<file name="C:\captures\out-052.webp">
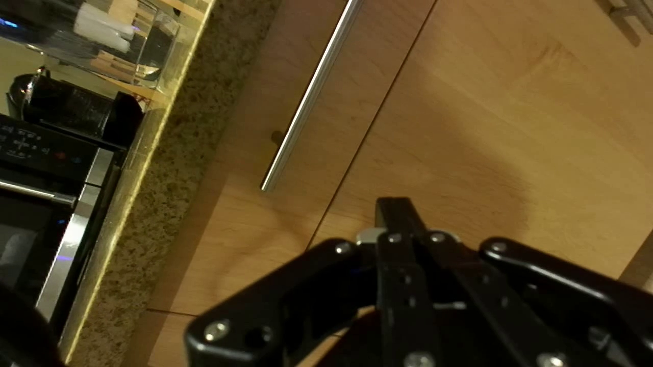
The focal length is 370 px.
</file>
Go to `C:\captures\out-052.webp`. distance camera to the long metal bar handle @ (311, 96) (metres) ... 0.279
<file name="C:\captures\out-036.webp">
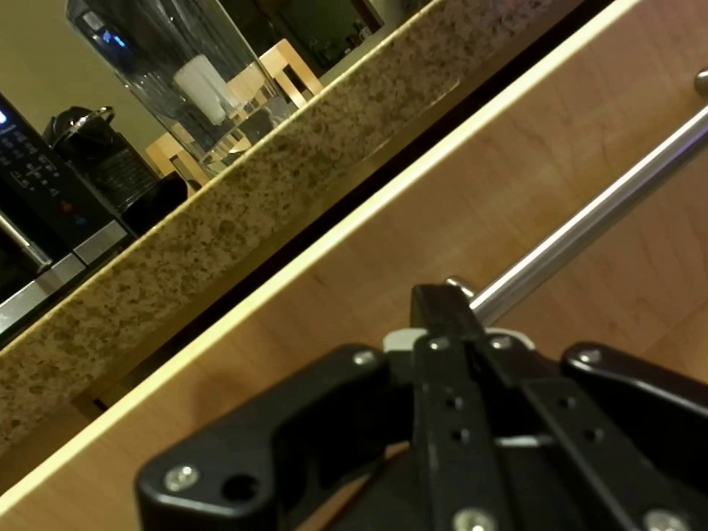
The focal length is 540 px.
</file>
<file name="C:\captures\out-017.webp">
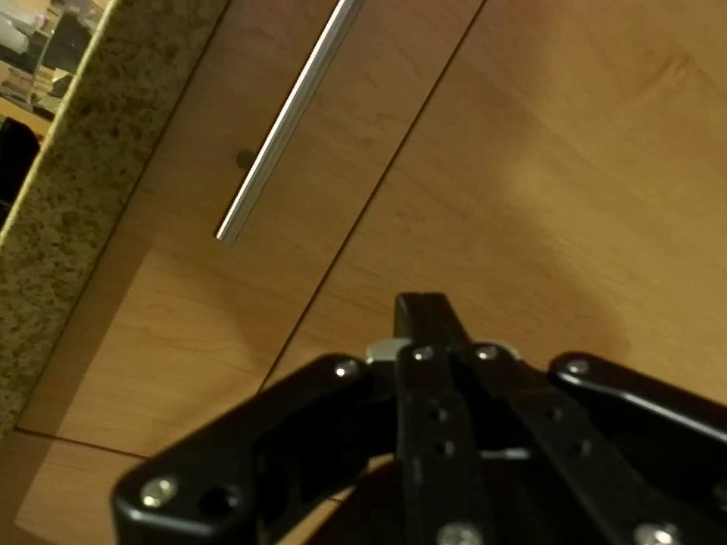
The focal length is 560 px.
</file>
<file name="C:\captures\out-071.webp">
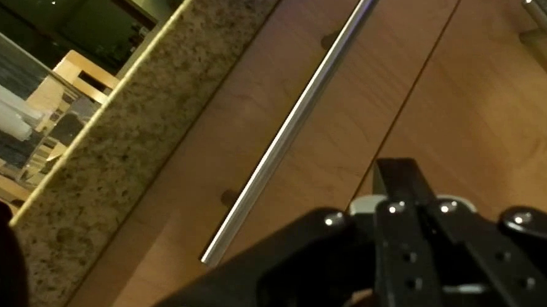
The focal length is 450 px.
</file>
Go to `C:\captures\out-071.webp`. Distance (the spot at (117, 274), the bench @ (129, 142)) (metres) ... 0.074
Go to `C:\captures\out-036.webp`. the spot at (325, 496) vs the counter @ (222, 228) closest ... spot at (325, 496)
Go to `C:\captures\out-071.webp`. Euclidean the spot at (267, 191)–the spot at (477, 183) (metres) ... 0.190
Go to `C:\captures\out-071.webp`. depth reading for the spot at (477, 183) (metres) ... 0.365
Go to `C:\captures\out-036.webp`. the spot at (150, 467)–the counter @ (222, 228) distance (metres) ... 0.188
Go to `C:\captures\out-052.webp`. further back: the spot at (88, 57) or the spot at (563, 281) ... spot at (88, 57)
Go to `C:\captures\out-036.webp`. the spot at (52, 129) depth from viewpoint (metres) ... 0.788
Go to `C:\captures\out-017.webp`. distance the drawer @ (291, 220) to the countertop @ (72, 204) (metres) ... 0.117
